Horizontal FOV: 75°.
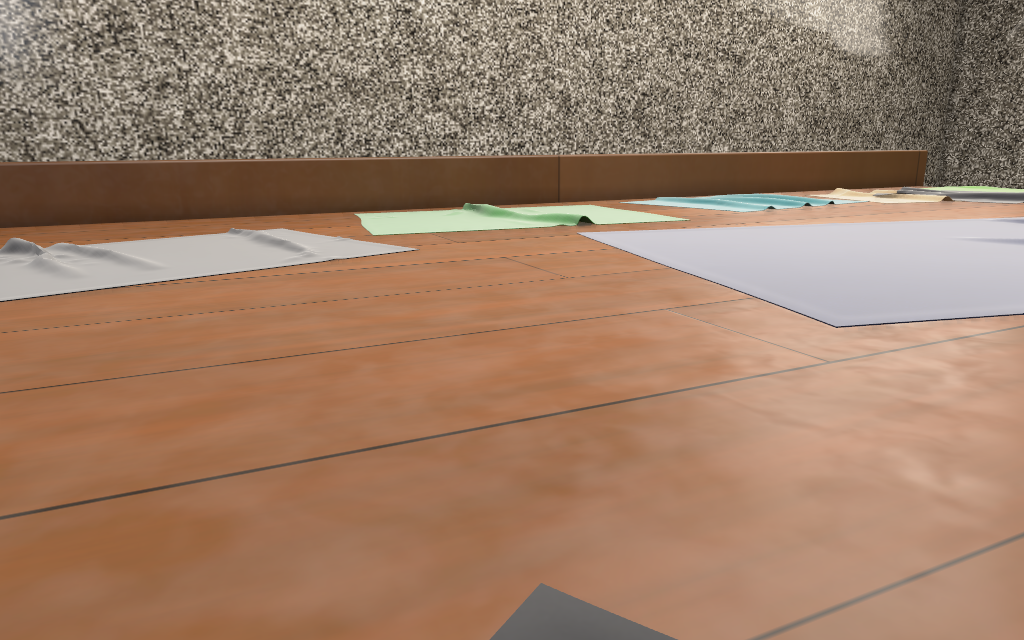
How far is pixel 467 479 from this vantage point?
0.751 feet

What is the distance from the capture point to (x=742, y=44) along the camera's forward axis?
2296mm

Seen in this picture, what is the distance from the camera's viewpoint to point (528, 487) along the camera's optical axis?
0.731ft

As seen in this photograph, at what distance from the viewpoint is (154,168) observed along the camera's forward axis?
3.858ft

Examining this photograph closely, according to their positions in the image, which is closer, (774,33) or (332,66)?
(332,66)

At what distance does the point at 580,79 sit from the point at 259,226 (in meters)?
1.31

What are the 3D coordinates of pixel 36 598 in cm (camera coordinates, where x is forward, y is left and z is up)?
(16.9, 12.0, -7.0)

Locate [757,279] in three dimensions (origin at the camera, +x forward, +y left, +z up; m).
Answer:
(0.575, -0.210, 0.035)

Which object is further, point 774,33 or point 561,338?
point 774,33

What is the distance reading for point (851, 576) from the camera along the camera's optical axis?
6.86 inches

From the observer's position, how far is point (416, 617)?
0.527 feet

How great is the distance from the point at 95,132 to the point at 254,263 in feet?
3.96

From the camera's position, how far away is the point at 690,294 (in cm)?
52.2

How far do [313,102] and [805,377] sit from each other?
5.577ft

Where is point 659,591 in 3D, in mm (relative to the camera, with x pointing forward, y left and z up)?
(169, -37, -68)

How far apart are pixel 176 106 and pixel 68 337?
1444mm

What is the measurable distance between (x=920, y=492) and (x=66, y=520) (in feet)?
0.88

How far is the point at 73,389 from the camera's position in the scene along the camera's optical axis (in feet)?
1.06

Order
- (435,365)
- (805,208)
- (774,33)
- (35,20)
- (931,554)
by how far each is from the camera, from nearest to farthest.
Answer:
1. (931,554)
2. (435,365)
3. (805,208)
4. (35,20)
5. (774,33)

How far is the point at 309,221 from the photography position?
115.0cm

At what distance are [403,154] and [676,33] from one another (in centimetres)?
99.9

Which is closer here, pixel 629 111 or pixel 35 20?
pixel 35 20

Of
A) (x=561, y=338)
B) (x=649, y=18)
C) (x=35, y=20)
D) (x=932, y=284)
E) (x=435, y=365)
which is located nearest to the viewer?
(x=435, y=365)
